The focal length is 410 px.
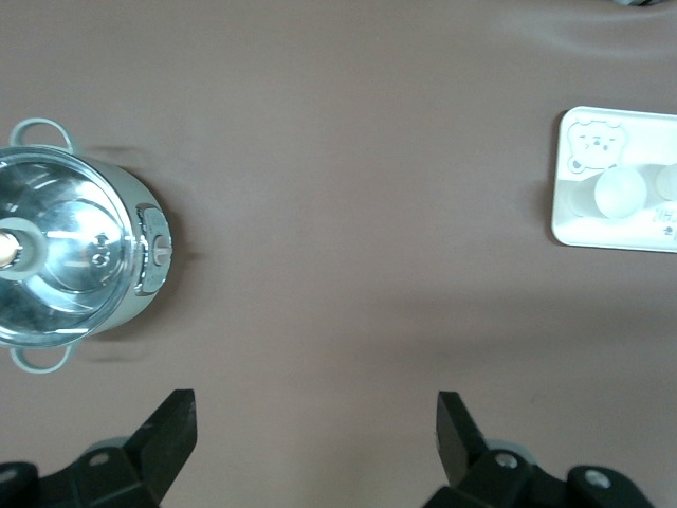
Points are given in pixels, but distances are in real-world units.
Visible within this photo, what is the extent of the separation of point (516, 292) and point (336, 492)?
0.436m

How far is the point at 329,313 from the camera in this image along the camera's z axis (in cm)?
64.6

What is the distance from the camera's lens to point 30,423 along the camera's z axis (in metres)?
0.622

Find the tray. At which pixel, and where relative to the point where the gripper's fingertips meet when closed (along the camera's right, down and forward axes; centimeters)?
(614, 231), offset (45.7, -10.7, 50.3)

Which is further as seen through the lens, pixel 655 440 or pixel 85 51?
pixel 655 440

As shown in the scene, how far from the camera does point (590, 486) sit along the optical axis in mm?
95

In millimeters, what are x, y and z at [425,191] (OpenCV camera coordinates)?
(132, -106, 647)

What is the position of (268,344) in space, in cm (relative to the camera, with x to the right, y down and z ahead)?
(-11.5, 13.4, 64.2)

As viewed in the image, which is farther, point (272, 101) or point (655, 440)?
point (655, 440)

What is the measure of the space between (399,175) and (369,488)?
1.664 feet

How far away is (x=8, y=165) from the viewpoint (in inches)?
19.17

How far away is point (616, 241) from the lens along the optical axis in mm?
667

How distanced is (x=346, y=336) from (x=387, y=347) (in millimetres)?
69

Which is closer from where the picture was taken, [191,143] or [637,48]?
[191,143]

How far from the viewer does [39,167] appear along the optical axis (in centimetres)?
50.2

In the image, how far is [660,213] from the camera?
674mm

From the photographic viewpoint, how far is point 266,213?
63.2cm

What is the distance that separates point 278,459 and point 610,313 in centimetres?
59.6
